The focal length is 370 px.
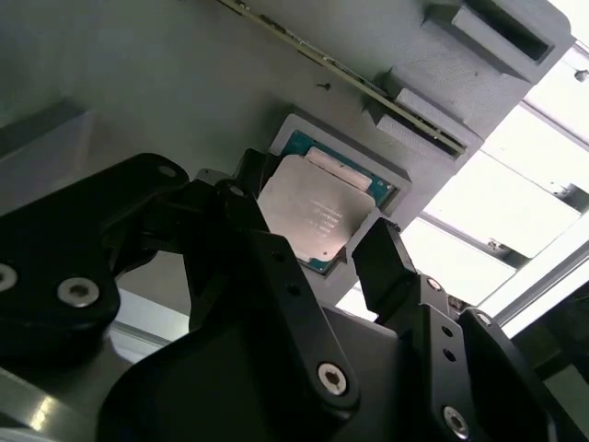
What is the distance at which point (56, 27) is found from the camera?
5.15 inches

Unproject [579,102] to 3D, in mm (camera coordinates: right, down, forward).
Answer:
(116, -47, 146)

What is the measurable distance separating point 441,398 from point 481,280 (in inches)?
5.65

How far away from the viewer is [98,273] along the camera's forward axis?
6.7 centimetres

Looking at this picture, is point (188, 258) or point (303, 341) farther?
point (188, 258)

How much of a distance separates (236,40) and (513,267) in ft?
0.569

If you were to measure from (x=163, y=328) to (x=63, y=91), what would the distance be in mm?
143

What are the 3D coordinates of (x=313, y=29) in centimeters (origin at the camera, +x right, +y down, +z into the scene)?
(0.7, -6.7, 12.8)

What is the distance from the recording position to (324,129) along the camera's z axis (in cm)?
13.9

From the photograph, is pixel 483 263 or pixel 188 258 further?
pixel 483 263

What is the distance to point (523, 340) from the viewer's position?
1388 millimetres

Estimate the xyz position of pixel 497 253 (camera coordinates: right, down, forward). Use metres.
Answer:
(0.106, 0.018, 0.188)

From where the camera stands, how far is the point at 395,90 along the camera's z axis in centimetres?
12.2

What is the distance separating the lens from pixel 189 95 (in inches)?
5.59

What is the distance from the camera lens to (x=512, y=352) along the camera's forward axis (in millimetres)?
103

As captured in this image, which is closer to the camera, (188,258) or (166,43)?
(188,258)

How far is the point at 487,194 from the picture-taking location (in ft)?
0.550

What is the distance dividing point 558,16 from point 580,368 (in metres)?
1.300

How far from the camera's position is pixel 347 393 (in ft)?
0.206

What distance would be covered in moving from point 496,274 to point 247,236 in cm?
15.8

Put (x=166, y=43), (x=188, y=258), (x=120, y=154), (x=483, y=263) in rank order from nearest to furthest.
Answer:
(x=188, y=258), (x=166, y=43), (x=120, y=154), (x=483, y=263)

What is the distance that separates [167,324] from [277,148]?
0.141 m

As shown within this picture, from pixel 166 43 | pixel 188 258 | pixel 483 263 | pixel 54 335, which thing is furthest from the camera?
pixel 483 263
